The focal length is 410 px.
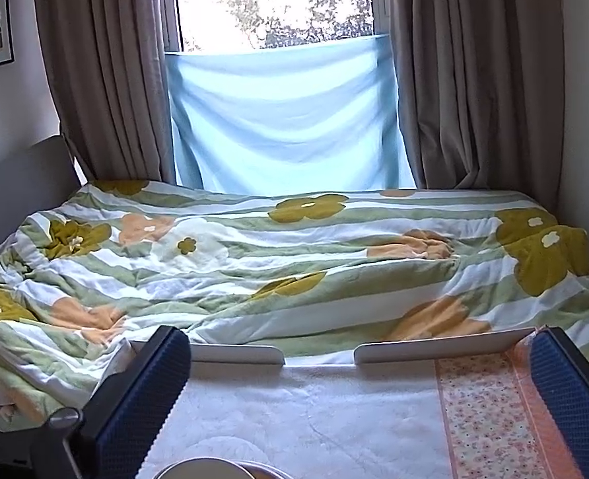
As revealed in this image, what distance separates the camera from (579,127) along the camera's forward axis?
3.578 feet

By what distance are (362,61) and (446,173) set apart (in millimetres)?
563

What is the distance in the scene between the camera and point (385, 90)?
60.62 inches

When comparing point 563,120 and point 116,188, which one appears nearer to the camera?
point 563,120

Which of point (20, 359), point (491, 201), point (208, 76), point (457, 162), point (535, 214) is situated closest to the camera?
point (20, 359)

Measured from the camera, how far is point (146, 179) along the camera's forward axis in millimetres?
1751

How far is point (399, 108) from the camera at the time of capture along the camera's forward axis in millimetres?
1495

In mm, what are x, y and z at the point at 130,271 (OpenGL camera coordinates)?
(-528, -105, -1228)

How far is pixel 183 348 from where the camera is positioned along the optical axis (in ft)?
0.392

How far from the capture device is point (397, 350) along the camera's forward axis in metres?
0.544

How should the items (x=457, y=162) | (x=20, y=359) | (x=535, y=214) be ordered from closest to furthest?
(x=20, y=359) → (x=535, y=214) → (x=457, y=162)

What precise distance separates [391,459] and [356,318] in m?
0.479

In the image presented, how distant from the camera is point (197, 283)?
112.6cm

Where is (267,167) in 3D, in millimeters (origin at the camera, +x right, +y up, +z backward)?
(-119, 310, -1753)

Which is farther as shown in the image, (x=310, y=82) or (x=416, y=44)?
(x=310, y=82)

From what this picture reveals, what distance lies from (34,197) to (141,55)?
72.6 centimetres

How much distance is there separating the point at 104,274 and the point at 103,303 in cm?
12.4

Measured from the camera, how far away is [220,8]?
1.520 m

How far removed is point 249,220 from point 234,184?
501 millimetres

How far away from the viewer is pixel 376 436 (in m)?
0.452

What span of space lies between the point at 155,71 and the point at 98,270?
858 mm

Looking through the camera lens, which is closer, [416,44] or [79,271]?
[79,271]

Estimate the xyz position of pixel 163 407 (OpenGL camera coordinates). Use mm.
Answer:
(-38, -47, -104)
